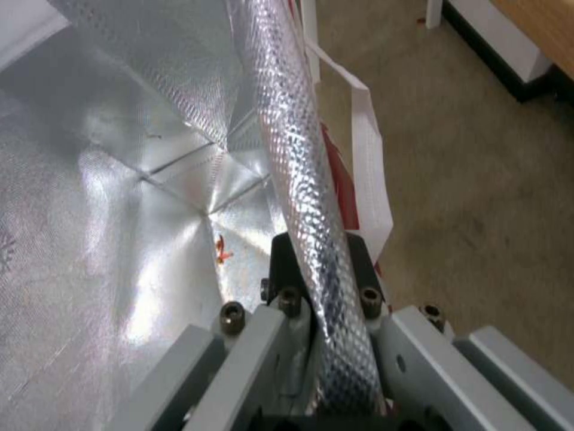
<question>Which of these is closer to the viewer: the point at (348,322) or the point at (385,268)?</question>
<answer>Of the point at (348,322) and the point at (385,268), nearest the camera position is the point at (348,322).</answer>
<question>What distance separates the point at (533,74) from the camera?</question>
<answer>From the lens, the point at (533,74) is about 90.8 cm away.</answer>
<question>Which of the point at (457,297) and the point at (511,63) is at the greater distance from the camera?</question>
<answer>From the camera's viewpoint, the farther of the point at (457,297) and the point at (511,63) is the point at (511,63).</answer>
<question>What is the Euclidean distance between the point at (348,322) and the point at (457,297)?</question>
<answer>The distance from the point at (348,322) to the point at (457,297) is 79.4 cm.</answer>
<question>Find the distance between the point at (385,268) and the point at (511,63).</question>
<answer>The vector from the point at (385,268) to the point at (511,63) has a length of 69.9 cm.</answer>
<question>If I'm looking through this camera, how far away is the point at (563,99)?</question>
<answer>The depth of the point at (563,99) is 89.8 cm.</answer>
